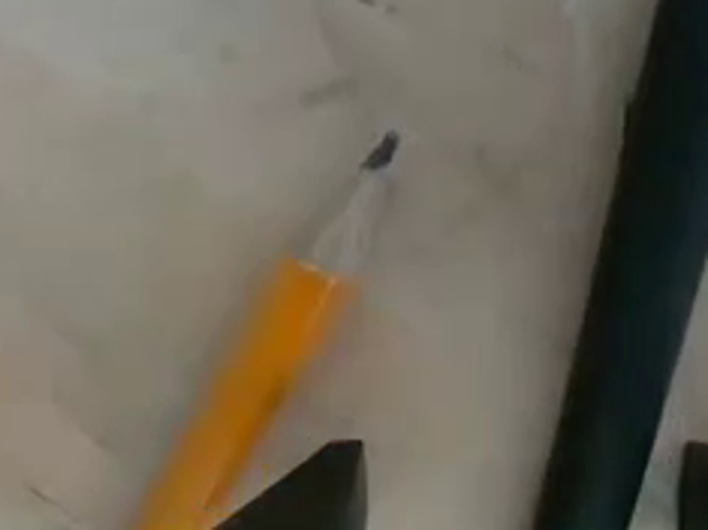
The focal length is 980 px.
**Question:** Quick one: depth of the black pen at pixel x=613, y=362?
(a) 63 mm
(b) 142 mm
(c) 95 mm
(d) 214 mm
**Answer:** (c)

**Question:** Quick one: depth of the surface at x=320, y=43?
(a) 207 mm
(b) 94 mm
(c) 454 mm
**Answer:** (b)

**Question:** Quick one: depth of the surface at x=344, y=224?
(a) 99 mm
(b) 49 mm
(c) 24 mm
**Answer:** (a)

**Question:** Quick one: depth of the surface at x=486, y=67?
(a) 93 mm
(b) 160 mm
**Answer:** (a)

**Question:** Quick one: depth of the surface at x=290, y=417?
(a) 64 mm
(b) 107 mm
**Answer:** (b)

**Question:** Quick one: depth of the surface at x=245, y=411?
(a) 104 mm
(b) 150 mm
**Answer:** (a)

